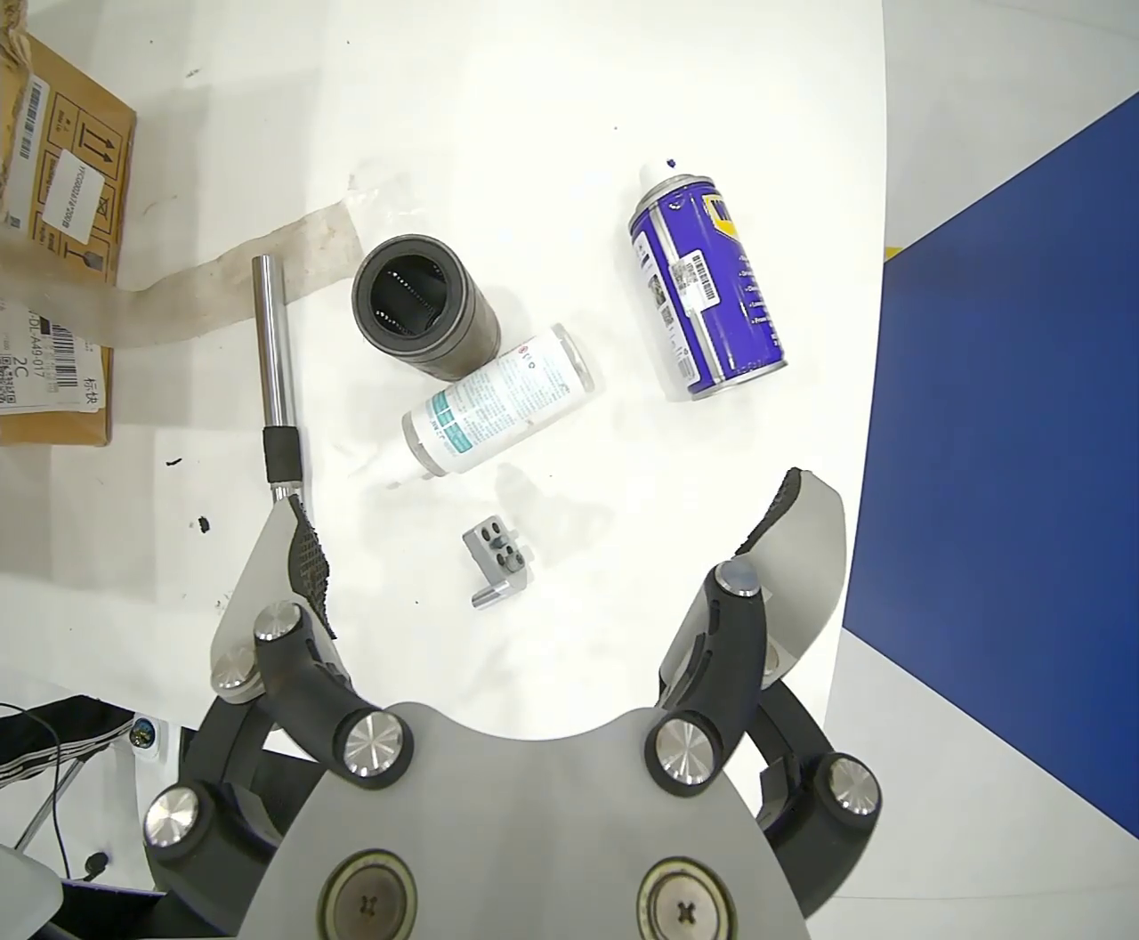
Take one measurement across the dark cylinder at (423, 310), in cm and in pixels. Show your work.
Physical size: about 5.0 cm
Edges: (372, 344), (472, 279)
Size in pixels = sqrt((472 - 372)^2 + (344 - 279)^2) = 119 px
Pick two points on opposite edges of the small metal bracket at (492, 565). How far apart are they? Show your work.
Physical size: about 4.0 cm
Edges: (476, 525), (505, 595)
Size in pixels = sqrt((505 - 476)^2 + (595 - 525)^2) = 76 px
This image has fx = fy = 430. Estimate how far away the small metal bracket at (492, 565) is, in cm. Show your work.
Depth = focal length * physical size / size in pixels = 430 * 4.0 / 76 = 22.6 cm
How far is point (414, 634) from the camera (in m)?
0.253
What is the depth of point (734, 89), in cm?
22.5
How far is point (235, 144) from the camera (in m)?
0.261
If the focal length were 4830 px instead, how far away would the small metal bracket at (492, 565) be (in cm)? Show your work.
Depth = focal length * physical size / size in pixels = 4830 * 4.0 / 76 = 254.2 cm
